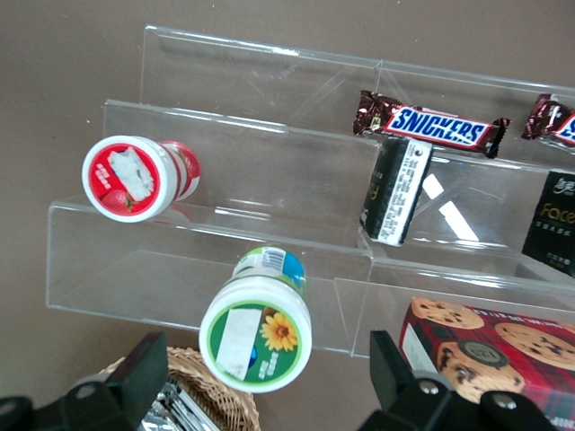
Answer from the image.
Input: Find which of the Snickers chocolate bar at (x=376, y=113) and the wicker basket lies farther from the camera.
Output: Looking at the Snickers chocolate bar at (x=376, y=113) and the wicker basket, the one further back is the wicker basket.
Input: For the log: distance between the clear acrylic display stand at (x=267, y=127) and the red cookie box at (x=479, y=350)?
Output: A straight line from the clear acrylic display stand at (x=267, y=127) to the red cookie box at (x=479, y=350) would be 28.0 centimeters long.
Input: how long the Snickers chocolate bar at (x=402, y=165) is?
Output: The length of the Snickers chocolate bar at (x=402, y=165) is about 7.4 centimeters.
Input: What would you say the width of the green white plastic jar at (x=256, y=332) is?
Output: The green white plastic jar at (x=256, y=332) measures 5.1 centimeters across.
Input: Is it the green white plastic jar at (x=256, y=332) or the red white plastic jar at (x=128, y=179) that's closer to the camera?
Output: Looking at the green white plastic jar at (x=256, y=332) and the red white plastic jar at (x=128, y=179), what sits nearer the lens is the green white plastic jar.
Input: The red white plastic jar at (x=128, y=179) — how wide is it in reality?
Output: For the red white plastic jar at (x=128, y=179), the width is 5.2 centimeters.
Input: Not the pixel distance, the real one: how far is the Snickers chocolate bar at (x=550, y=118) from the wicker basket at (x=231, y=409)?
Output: As the crow flies, the Snickers chocolate bar at (x=550, y=118) to the wicker basket at (x=231, y=409) is 47.0 centimeters.
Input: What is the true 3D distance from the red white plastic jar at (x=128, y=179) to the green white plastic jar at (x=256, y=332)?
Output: The segment joining the red white plastic jar at (x=128, y=179) and the green white plastic jar at (x=256, y=332) has a length of 12.6 centimeters.
